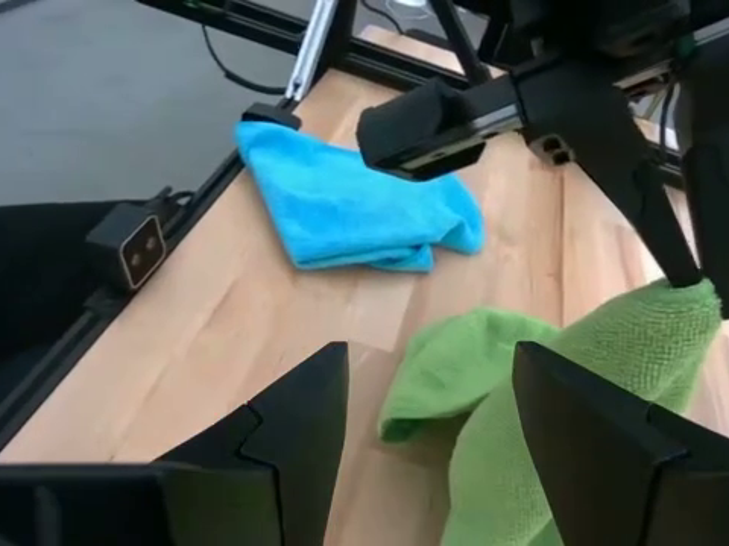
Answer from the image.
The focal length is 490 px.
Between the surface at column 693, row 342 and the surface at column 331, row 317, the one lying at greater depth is the surface at column 331, row 317.
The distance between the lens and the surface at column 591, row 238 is 53 cm.
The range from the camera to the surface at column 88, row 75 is 198 cm.
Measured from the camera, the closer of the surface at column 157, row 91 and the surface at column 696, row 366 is the surface at column 696, row 366.
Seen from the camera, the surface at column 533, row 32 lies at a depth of 15 cm.
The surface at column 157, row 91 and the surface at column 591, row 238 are 193 cm apart.
